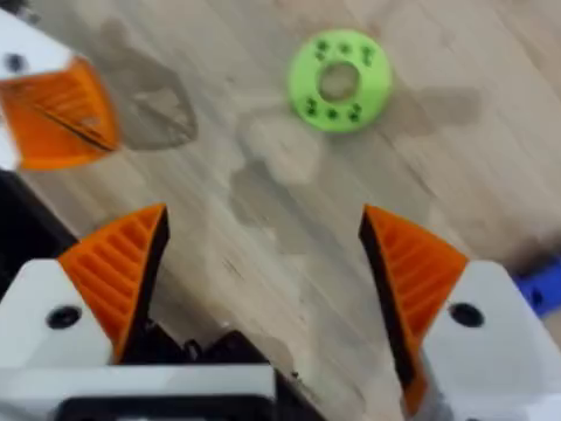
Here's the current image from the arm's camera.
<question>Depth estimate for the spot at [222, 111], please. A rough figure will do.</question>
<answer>The depth is 41 cm.</answer>
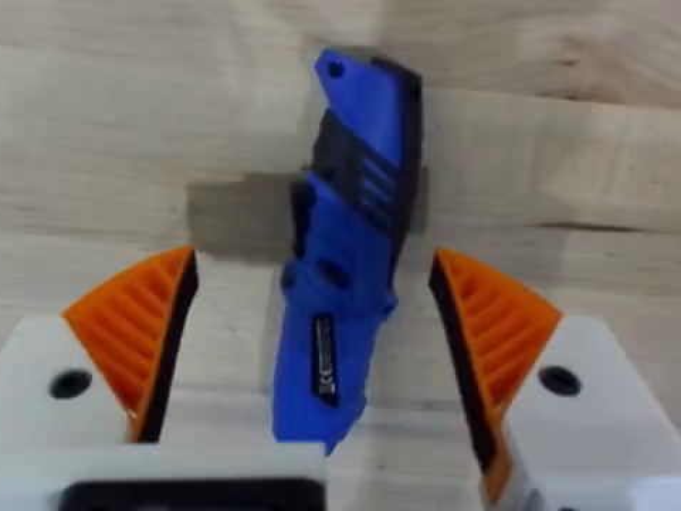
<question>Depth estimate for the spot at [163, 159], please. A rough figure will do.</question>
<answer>The depth is 25 cm.</answer>
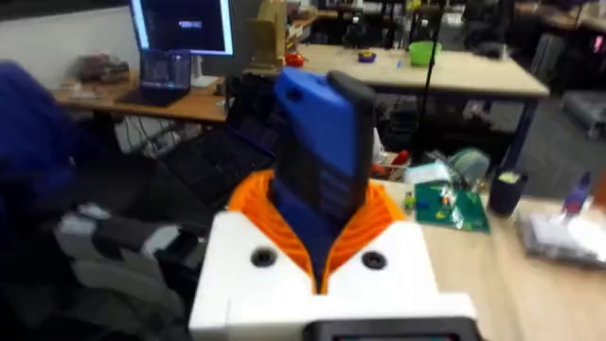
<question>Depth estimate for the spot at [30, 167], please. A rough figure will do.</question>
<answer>The depth is 153 cm.</answer>
